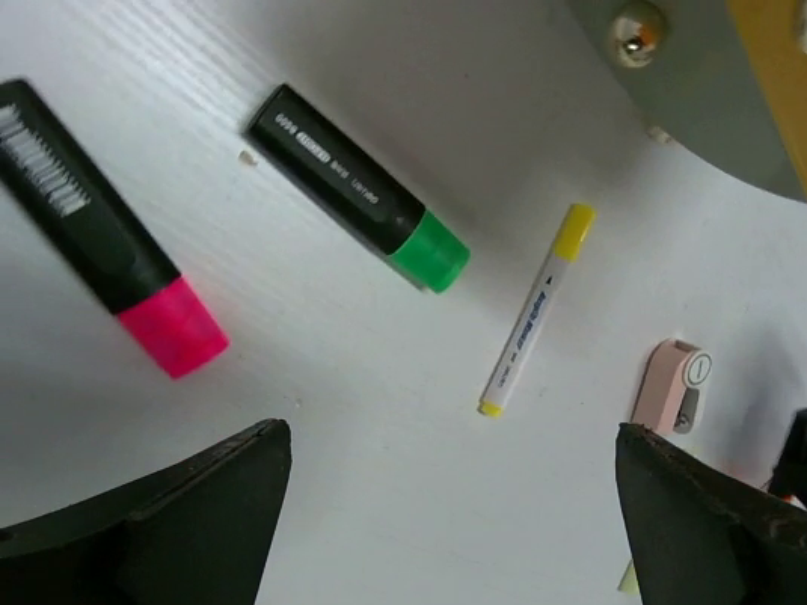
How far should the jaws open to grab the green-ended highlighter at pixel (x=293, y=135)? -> 28 mm
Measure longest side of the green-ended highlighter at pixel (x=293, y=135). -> 104 mm
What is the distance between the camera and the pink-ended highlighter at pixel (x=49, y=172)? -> 184 mm
